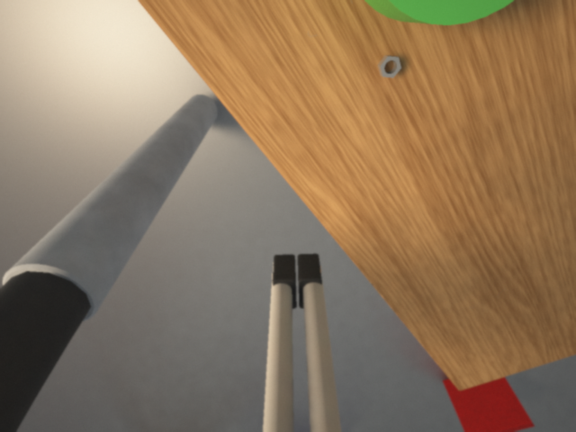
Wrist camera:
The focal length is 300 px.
Checking: how far is the spot at pixel <80, 356> from my camera right now (centimetres)? Answer: 161 centimetres
Give me the range from the camera to the spot at pixel <401, 334>. Answer in centimetres. Answer: 154 centimetres
So how far is the nut seen at <393, 70> from the spot at pixel <80, 356> (centimetres)? Answer: 202 centimetres
What's the depth to the spot at pixel <383, 356> (centimetres)? Answer: 166 centimetres
